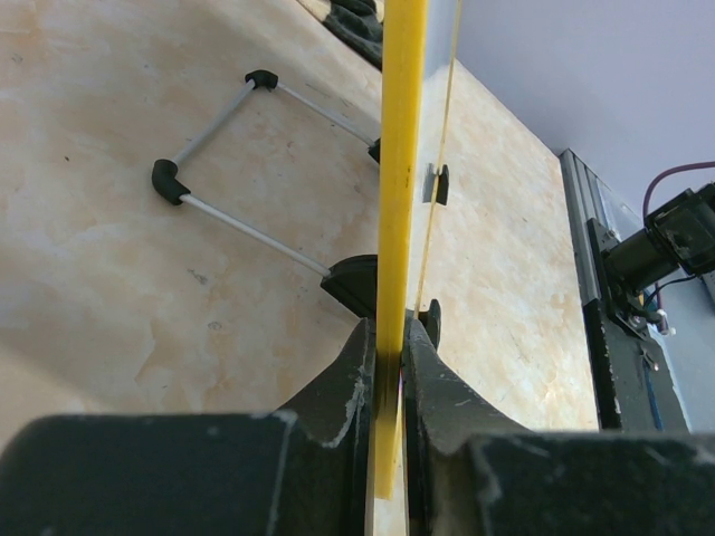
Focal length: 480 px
The distance from the camera to the spot at pixel (x=568, y=73) comes out to 29.2 inches.
Ranking the spot at pixel (x=184, y=370) and the spot at pixel (x=491, y=324) by depth, the farther comes out as the spot at pixel (x=491, y=324).
Of the spot at pixel (x=556, y=40) and the spot at pixel (x=467, y=182), nearest the camera position is the spot at pixel (x=467, y=182).
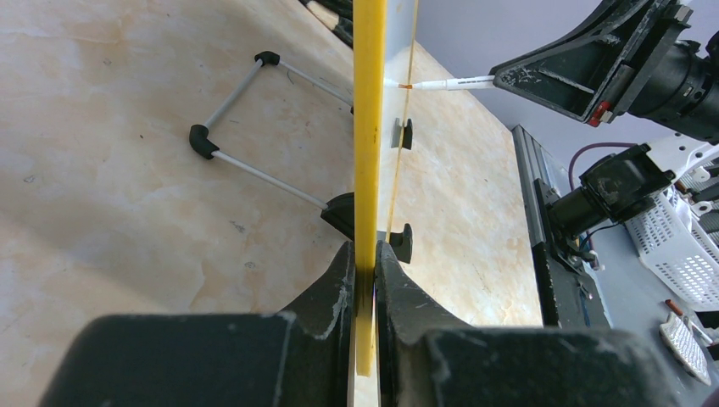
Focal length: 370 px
The distance from the camera to the spot at pixel (x=304, y=229) comes out to 10.2 inches.
Ranking the spot at pixel (x=659, y=170) and the spot at pixel (x=699, y=86) by depth, the farther comes out as the spot at pixel (x=659, y=170).
Of the spot at pixel (x=174, y=235) and the spot at pixel (x=84, y=359), nearest the camera position is the spot at pixel (x=84, y=359).
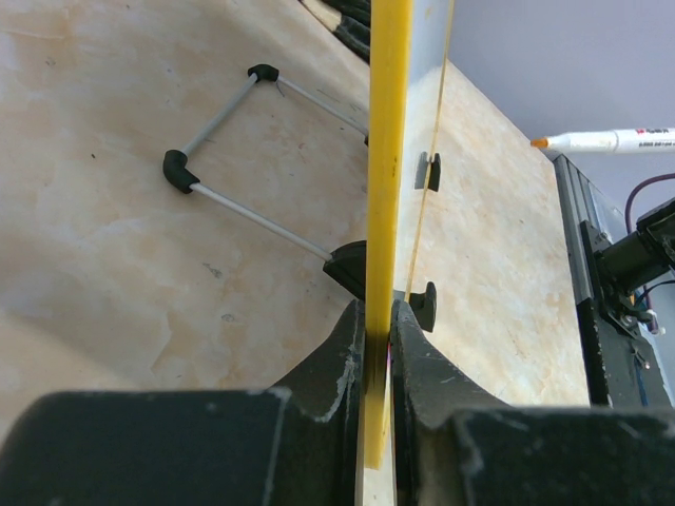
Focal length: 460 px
The distance from the camera to the spot at pixel (x=585, y=61) comes out to 27.6 inches.
Ranking the spot at pixel (x=587, y=385) and the spot at pixel (x=634, y=109) by depth, the farther comes out as the spot at pixel (x=634, y=109).
Of the spot at pixel (x=82, y=308) and the spot at pixel (x=16, y=400), nearest the camera position is the spot at pixel (x=16, y=400).
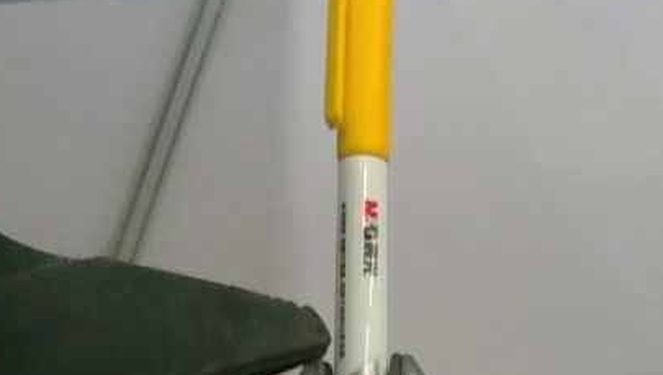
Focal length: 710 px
The distance from the camera to the spot at pixel (x=619, y=279) comes out to 26.6 inches.
Ranking the spot at pixel (x=292, y=200) and the spot at pixel (x=54, y=274) by depth, the farther comes out as the spot at pixel (x=292, y=200).
Of the spot at pixel (x=279, y=79) and the spot at pixel (x=570, y=303), nearest the camera position is the spot at pixel (x=570, y=303).
